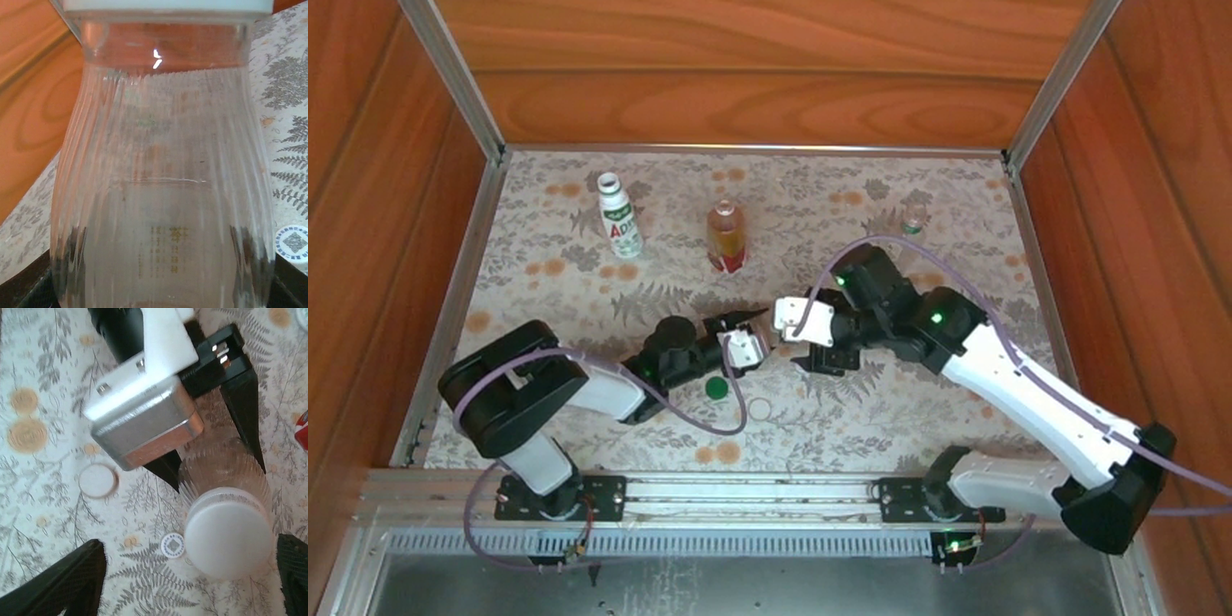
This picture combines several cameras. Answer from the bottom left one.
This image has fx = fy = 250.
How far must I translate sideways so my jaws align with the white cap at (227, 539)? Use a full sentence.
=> For the fingers to line up with the white cap at (227, 539), the hand should shift 15 mm to the right.
